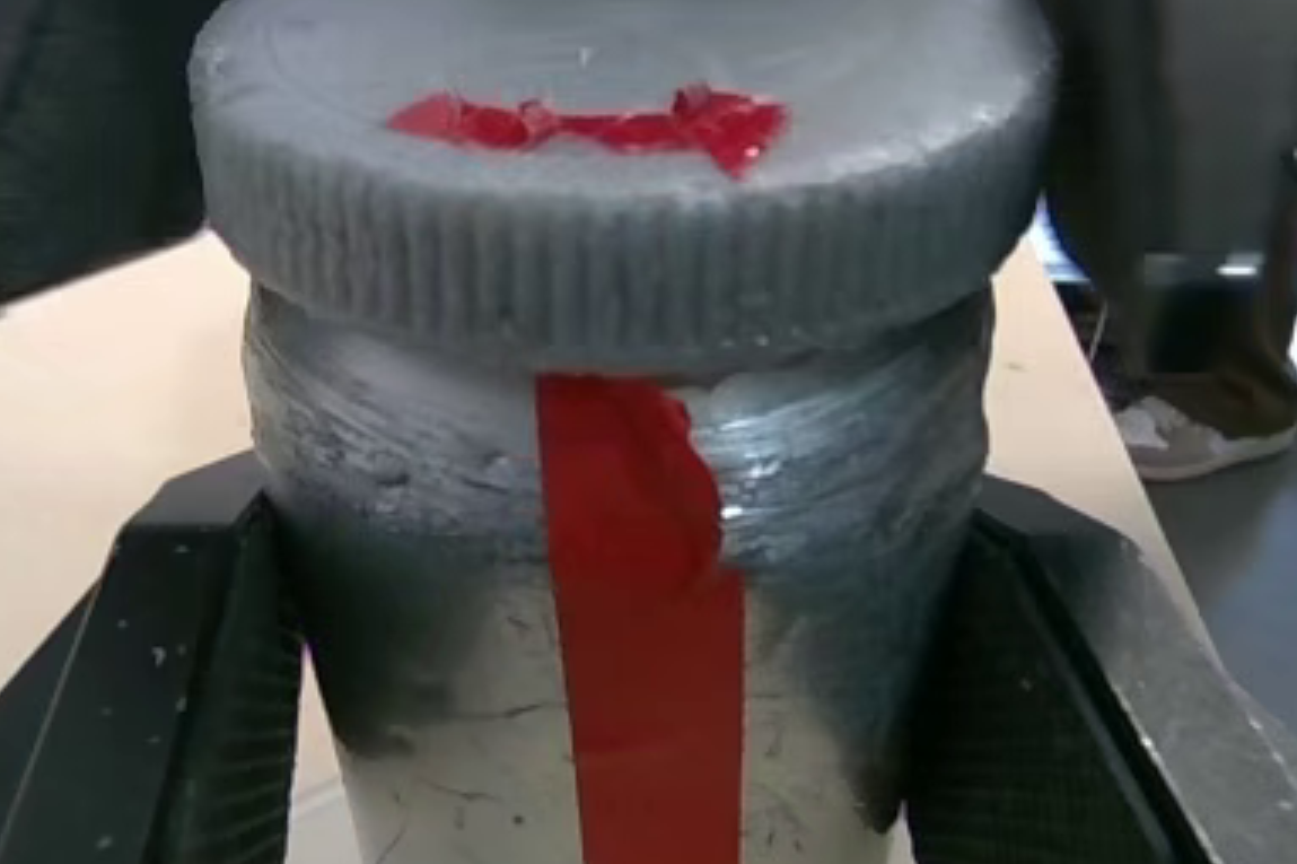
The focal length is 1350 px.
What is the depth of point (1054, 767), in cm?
6.7
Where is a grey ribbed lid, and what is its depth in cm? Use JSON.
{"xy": [628, 160], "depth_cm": 6.0}
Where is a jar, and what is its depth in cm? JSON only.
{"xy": [614, 841], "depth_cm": 7.7}
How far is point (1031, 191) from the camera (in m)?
0.067
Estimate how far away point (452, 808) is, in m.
0.080
